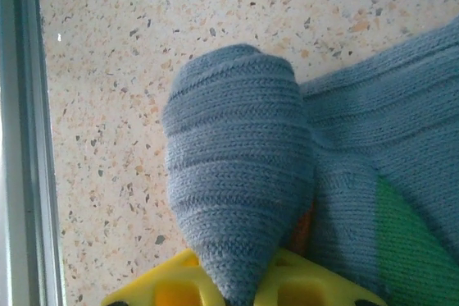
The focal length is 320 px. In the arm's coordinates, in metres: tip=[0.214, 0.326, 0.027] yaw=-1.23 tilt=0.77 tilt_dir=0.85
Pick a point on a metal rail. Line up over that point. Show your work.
Metal rail: at (18, 151)
Spot straight below the gripper: (266, 255)
Error right in the image: about -0.172 m
Error up in the image: about 0.054 m
Image right, in the arm's axes = (cos(yaw), sin(yaw)) = (cos(-1.23), sin(-1.23)) = (0.334, -0.942)
Image up, in the arm's axes = (-sin(yaw), cos(yaw)) = (0.942, 0.334)
Move = error right * image right + error up * image up = -0.172 * (0.334, -0.942) + 0.054 * (0.942, 0.334) = (-0.007, 0.180) m
New position = tip + move = (0.214, 0.326) + (-0.007, 0.180) = (0.207, 0.506) m
Length of the move = sqrt((-0.007)^2 + 0.180^2) = 0.180 m
Lined up to begin with (within 0.02 m)? 0.180 >= 0.02, so no
